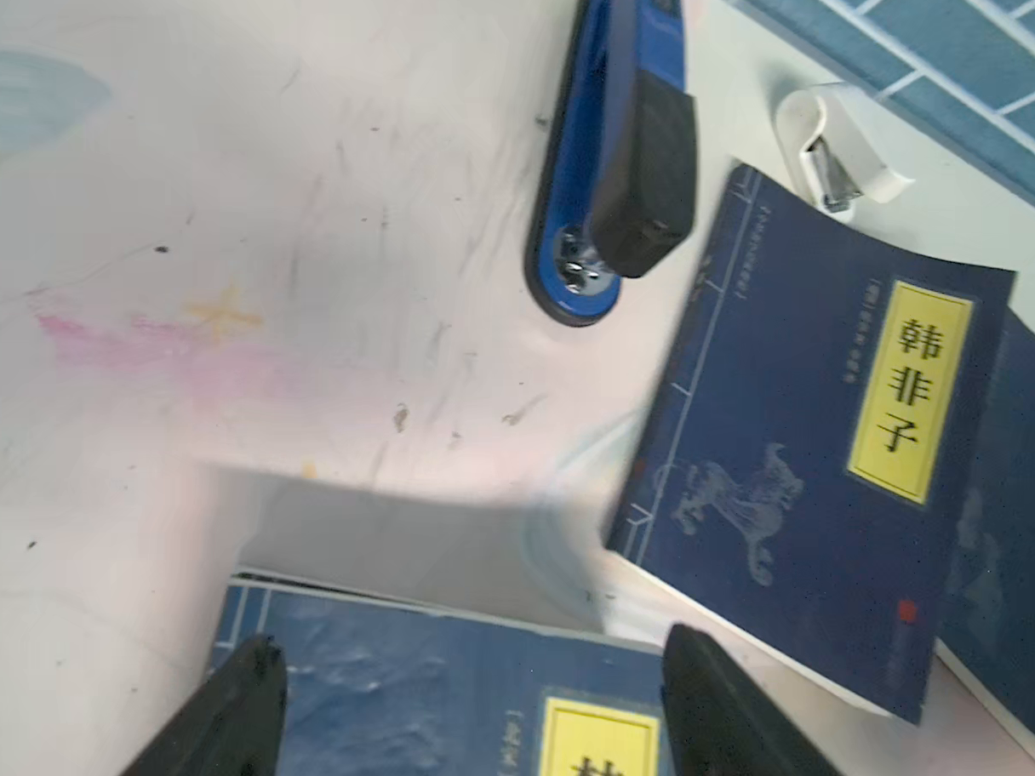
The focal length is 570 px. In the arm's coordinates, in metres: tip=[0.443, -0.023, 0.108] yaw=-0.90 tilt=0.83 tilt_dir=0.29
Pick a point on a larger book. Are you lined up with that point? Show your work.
Larger book: at (432, 697)
Spot straight below the gripper: (360, 573)
Error right in the image ≈ 0.014 m
Error up in the image ≈ -0.025 m
Image right, in the arm's axes = (cos(yaw), sin(yaw)) = (cos(-0.90), sin(-0.90)) = (0.622, -0.783)
Image up, in the arm's axes = (-sin(yaw), cos(yaw)) = (0.783, 0.622)
Move = error right * image right + error up * image up = 0.014 * (0.622, -0.783) + (-0.025) * (0.783, 0.622) = (-0.011, -0.027) m
Goal = tip + move = (0.443, -0.023) + (-0.011, -0.027) = (0.432, -0.050) m
Distance to move = sqrt((-0.011)^2 + (-0.027)^2) = 0.029 m
Lined up (within 0.02 m)? 0.029 >= 0.02, so no
